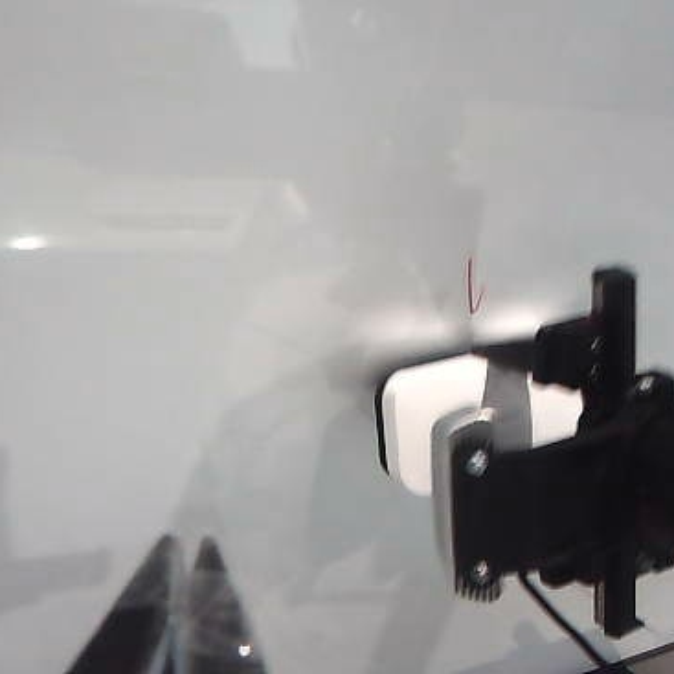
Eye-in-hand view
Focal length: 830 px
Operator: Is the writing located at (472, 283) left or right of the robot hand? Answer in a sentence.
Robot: Relative to my fingers, the writing located at (472, 283) is on my right.
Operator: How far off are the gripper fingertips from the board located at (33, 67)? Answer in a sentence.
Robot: From the fingertips, the distance to the board located at (33, 67) comes to 233 mm.
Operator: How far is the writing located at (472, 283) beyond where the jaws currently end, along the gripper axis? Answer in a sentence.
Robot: Projected onto the approach axis, the distance from the fingertips to the writing located at (472, 283) comes to 302 mm.
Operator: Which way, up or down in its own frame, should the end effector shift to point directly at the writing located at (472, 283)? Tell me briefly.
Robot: Move down.
